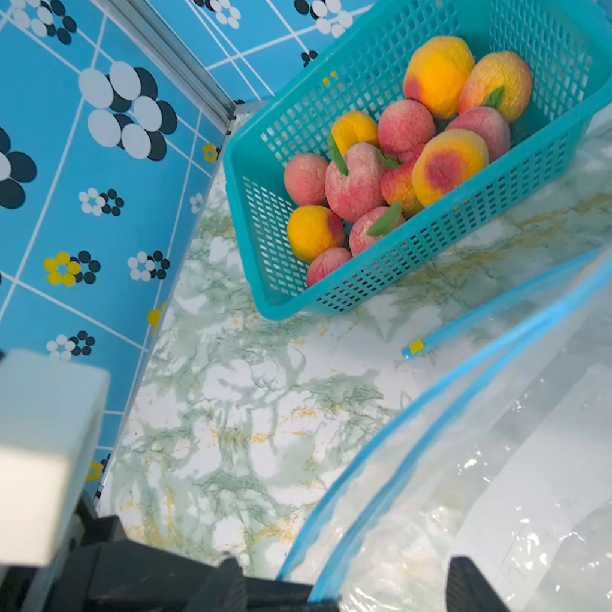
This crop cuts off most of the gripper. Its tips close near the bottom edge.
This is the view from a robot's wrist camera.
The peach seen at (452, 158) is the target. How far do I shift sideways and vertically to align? right: 0.103 m, then up: 0.072 m
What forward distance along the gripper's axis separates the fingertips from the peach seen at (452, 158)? roughly 0.333 m
